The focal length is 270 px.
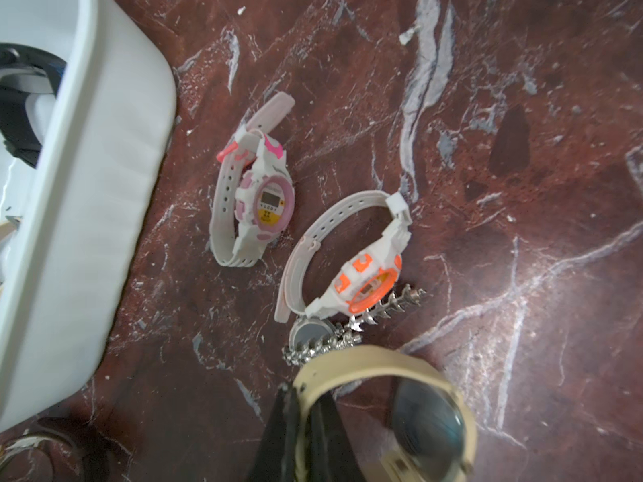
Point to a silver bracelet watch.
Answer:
(334,338)

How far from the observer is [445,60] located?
0.434 ft

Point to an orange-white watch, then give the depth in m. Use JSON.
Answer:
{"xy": [355, 267], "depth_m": 0.105}

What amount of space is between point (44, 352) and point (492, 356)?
0.207 meters

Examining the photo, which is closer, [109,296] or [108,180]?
[108,180]

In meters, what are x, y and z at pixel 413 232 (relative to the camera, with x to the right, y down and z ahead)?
(0.043, -0.004, 0.131)

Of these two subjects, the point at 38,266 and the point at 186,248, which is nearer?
the point at 38,266

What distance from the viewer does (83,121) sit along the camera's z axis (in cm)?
10.6

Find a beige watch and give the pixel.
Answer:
(376, 363)

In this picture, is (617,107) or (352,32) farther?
(352,32)

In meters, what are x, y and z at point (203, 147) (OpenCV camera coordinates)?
(-0.073, -0.054, 0.161)

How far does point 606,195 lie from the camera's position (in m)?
0.116

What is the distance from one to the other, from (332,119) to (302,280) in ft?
0.266

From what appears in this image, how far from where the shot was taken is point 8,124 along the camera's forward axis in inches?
6.77

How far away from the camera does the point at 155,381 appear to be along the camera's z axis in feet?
0.524

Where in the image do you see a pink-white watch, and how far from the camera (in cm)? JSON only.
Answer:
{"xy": [256, 201], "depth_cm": 11.9}

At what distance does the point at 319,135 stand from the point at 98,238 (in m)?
0.126

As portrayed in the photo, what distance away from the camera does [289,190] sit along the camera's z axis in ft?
0.440

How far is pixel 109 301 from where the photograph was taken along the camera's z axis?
0.150 metres

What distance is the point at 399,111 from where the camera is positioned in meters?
0.136

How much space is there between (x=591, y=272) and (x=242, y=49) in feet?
0.657
